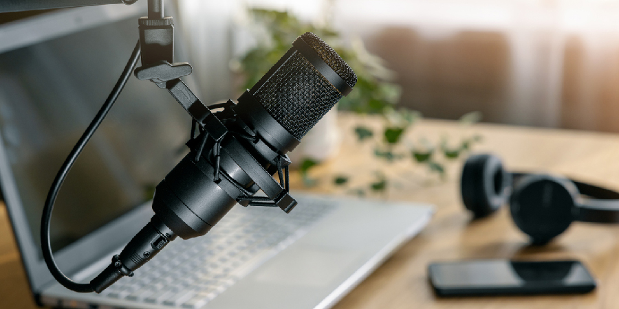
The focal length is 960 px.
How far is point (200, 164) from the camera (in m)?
0.656
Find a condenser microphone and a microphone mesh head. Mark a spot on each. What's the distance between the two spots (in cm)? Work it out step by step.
Condenser microphone: pixel (241, 154), depth ≈ 64.9 cm
Microphone mesh head: pixel (302, 88), depth ≈ 64.9 cm
Offset in the image plane ≈ 6.1 cm
Depth offset = 64.9 − 64.9 = 0.0 cm
Straight-line distance = √(offset in the image plane² + depth offset²) = √(6.1² + 0.0²) = 6.1 cm
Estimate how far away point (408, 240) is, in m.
0.971
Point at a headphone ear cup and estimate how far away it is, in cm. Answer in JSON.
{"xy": [543, 206], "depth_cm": 94.4}
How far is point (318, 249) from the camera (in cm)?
90.4
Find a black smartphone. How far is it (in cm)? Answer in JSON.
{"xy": [509, 277], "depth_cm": 85.7}
